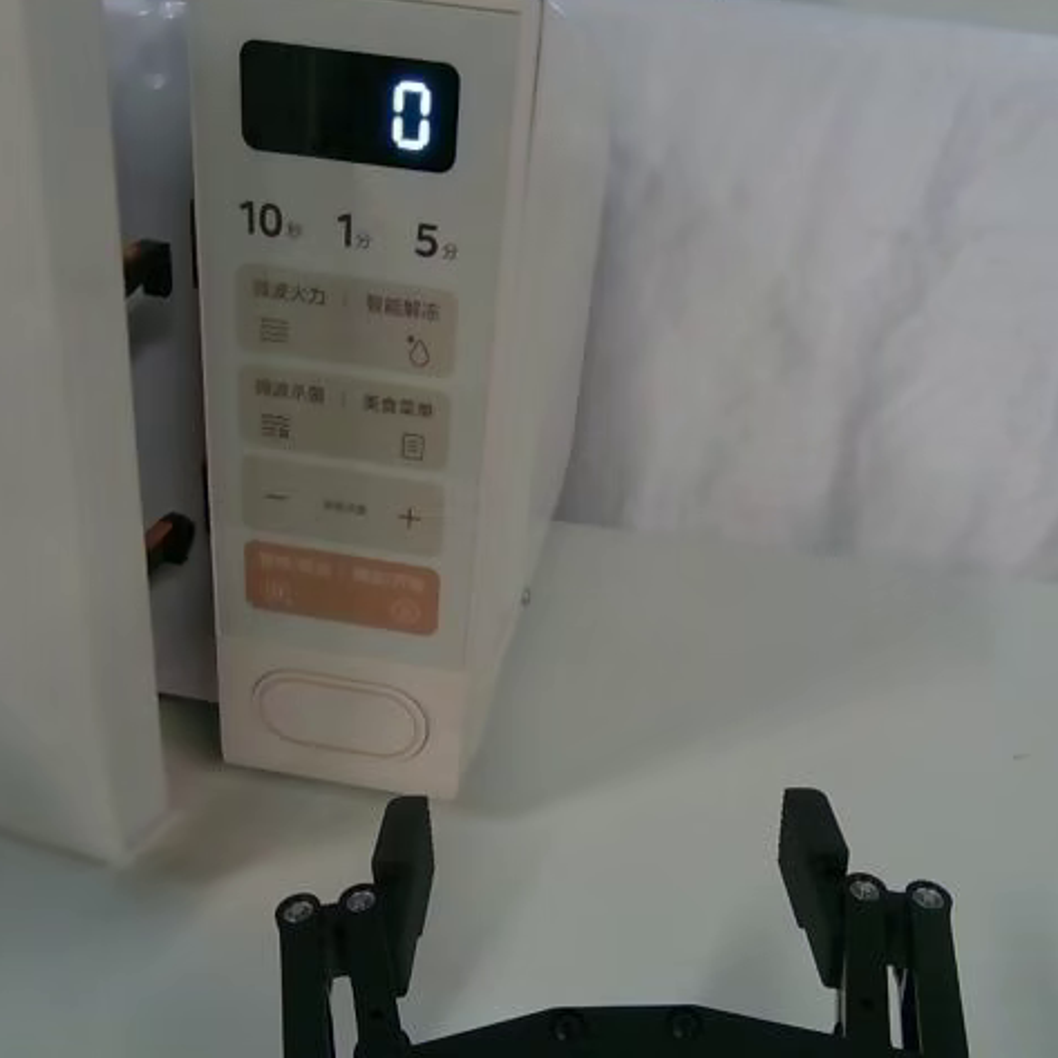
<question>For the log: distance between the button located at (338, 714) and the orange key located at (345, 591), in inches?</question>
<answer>around 1.8 in</answer>
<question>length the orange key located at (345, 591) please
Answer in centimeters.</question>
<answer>around 5.8 cm</answer>
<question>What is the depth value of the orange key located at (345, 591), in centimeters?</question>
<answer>around 25.8 cm</answer>
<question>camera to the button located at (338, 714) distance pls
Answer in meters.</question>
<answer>around 0.278 m</answer>
